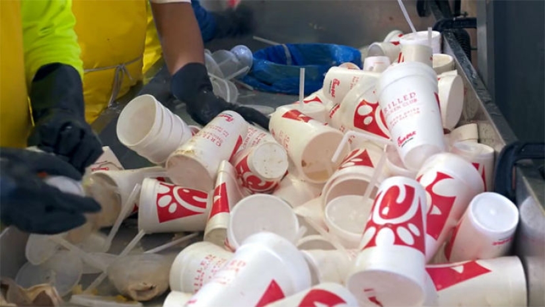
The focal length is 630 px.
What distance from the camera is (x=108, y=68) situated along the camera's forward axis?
2.05 m

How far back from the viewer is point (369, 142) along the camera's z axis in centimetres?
120

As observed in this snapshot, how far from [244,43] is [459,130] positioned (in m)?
1.59

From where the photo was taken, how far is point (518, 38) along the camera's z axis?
147 centimetres

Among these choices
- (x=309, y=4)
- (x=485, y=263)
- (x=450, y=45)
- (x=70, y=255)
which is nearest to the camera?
(x=485, y=263)

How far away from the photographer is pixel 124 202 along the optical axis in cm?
125

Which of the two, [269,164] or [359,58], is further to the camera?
[359,58]

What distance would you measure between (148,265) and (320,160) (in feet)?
1.29

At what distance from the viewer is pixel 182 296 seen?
96 cm

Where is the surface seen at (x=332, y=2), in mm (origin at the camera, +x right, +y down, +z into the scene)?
(256, -642, 2693)

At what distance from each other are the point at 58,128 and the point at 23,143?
199 mm

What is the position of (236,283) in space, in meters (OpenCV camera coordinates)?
(-0.04, 0.15, 0.74)

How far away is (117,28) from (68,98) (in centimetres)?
75

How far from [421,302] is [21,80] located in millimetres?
953

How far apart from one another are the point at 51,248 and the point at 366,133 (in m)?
0.62

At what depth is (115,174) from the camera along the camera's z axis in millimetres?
1268

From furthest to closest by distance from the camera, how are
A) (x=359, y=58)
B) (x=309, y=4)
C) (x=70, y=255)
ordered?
(x=309, y=4) > (x=359, y=58) > (x=70, y=255)

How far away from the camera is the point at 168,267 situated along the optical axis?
1.07 meters

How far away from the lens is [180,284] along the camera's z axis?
1000 millimetres

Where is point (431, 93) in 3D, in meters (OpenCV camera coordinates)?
(0.28, -0.11, 1.11)

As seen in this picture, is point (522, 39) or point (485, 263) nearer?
point (485, 263)

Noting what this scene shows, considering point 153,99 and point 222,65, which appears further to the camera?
point 222,65

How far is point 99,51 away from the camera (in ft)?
6.65
